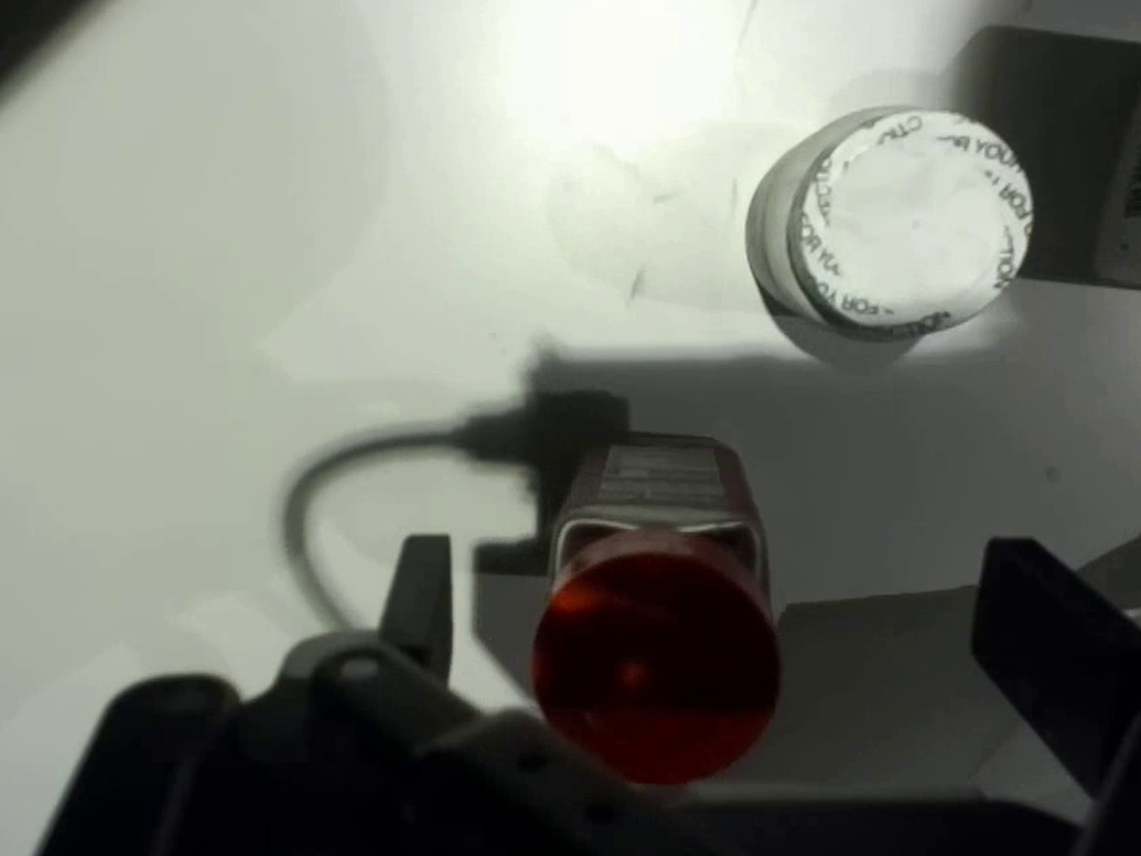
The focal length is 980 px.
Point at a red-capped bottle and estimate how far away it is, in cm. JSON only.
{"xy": [656, 639], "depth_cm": 16.0}
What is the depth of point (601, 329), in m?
0.27
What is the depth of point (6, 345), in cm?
29.9
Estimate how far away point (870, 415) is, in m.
0.26
